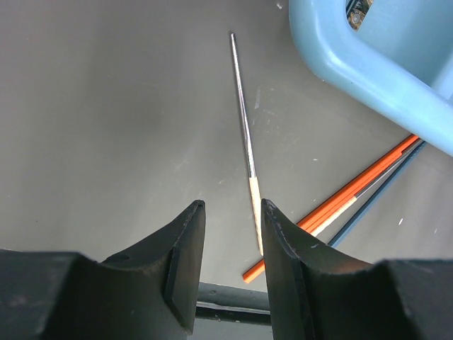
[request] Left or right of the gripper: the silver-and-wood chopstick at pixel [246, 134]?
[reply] right
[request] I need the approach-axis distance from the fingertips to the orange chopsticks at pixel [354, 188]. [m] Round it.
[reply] approximately 0.07 meters
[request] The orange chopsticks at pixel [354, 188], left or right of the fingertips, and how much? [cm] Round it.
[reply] 11 centimeters to the right
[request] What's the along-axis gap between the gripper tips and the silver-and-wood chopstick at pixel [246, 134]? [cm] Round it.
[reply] approximately 7 centimeters
